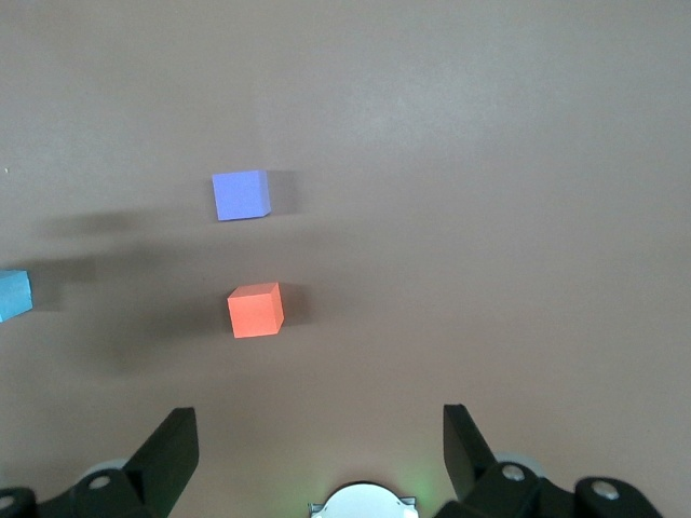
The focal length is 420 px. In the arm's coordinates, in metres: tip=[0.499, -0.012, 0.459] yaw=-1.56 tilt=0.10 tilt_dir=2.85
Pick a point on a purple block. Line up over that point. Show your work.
Purple block: pixel (239, 195)
Spot straight below the gripper: (347, 234)
Gap right in the image ~ -0.139 m
Gap up in the image ~ 0.062 m
Image right, in the arm's axes = (cos(yaw), sin(yaw)) = (cos(-1.56), sin(-1.56)) = (0.011, -1.000)
Image up, in the arm's axes = (-sin(yaw), cos(yaw)) = (1.000, 0.011)
Move = gap right * image right + gap up * image up = -0.139 * (0.011, -1.000) + 0.062 * (1.000, 0.011) = (0.060, 0.140) m
New position = tip + move = (0.499, -0.012) + (0.060, 0.140) = (0.559, 0.128) m
Distance to move = sqrt(0.060**2 + 0.140**2) = 0.152 m
Lined up to begin with (within 0.02 m)? 0.152 >= 0.02, so no
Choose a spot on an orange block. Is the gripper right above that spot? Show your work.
Orange block: pixel (256, 311)
Spot straight below the gripper: (347, 234)
Gap right in the image ~ -0.125 m
Gap up in the image ~ -0.097 m
Image right, in the arm's axes = (cos(yaw), sin(yaw)) = (cos(-1.56), sin(-1.56)) = (0.011, -1.000)
Image up, in the arm's axes = (-sin(yaw), cos(yaw)) = (1.000, 0.011)
Move = gap right * image right + gap up * image up = -0.125 * (0.011, -1.000) + (-0.097) * (1.000, 0.011) = (-0.098, 0.124) m
New position = tip + move = (0.499, -0.012) + (-0.098, 0.124) = (0.401, 0.112) m
Distance to move = sqrt((-0.098)**2 + 0.124**2) = 0.158 m
Lined up (within 0.02 m)? 0.158 >= 0.02, so no
